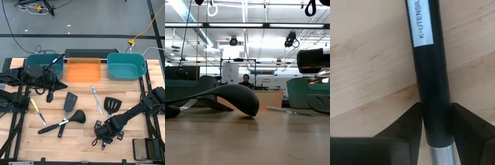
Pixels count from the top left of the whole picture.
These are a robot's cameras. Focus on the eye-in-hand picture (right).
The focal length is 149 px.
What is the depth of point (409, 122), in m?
0.072
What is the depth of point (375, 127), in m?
0.113
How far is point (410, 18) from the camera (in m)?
0.084
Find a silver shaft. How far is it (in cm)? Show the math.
Position in the image: (438, 155)
Endpoints: (432, 156), (453, 154)
Size in pixels = sqrt((453 - 432)^2 + (156 - 154)^2) = 21 px
Actual size ≈ 1.6 cm
Depth = focal length * actual size / size in pixels = 149 * 1.6 / 21 = 11.4 cm
